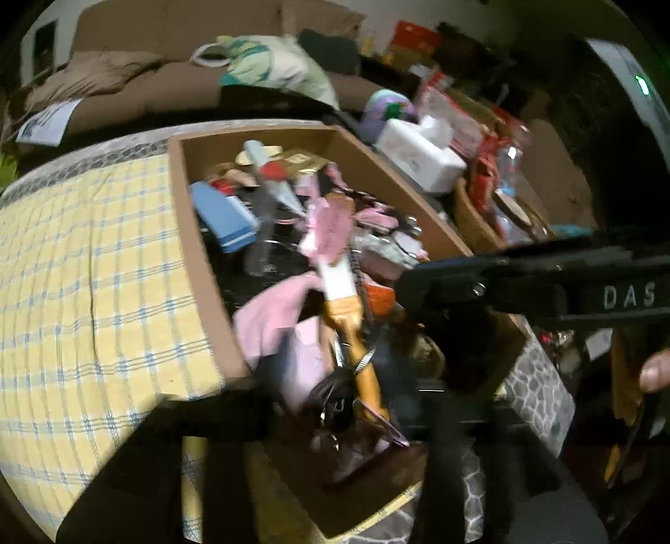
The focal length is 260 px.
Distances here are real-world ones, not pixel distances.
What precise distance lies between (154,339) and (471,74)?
2744mm

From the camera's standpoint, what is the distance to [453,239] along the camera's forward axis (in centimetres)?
24.1

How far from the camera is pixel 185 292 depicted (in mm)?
218

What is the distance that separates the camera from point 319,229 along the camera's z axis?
7.38 inches

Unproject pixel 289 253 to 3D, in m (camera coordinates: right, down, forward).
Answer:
(-0.031, -0.012, 0.187)

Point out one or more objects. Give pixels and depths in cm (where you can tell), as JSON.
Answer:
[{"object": "white tissue box", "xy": [419, 155], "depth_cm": 43.1}, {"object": "wicker basket", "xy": [473, 214], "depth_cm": 35.4}, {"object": "orange-handled stick", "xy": [356, 331], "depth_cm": 16.5}, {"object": "open wooden box", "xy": [184, 201], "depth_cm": 16.8}, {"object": "black clip", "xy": [335, 393]}, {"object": "sofa", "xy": [147, 84]}]

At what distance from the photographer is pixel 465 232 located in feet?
1.254

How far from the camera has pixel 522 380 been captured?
0.270m

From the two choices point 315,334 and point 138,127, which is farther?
point 138,127

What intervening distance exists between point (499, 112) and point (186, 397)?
30.95 inches

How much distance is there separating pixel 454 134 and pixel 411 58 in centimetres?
164.3

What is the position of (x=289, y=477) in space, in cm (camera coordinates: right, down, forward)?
(-3.3, 15.7, 14.7)

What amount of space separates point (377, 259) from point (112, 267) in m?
0.268

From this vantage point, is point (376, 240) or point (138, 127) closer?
point (376, 240)

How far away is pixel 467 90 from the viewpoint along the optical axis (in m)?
1.778

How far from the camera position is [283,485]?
0.144 metres

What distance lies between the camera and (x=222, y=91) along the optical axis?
692 mm

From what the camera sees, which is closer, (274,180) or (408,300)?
(408,300)
